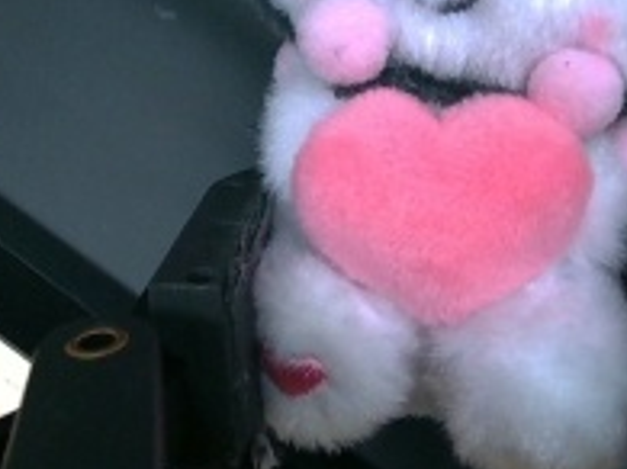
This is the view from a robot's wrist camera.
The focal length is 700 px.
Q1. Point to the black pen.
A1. I can't tell, because I don't see any black pen.

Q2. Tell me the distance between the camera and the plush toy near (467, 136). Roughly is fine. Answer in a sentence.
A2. The depth is 7 cm.

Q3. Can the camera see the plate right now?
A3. nope

